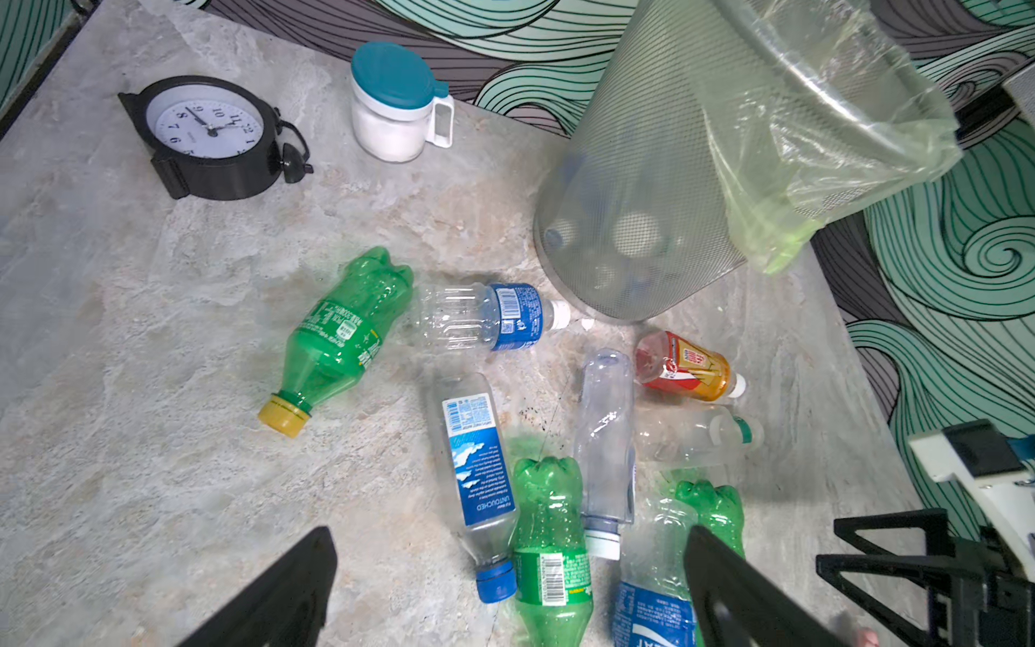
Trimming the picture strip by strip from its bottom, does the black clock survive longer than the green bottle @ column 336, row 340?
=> yes
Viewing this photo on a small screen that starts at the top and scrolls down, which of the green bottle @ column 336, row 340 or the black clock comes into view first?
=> the black clock
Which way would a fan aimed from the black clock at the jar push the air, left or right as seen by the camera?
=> right
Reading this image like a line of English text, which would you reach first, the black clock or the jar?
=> the black clock
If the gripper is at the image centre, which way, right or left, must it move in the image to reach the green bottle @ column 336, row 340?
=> left
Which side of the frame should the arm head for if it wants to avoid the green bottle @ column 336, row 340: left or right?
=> right
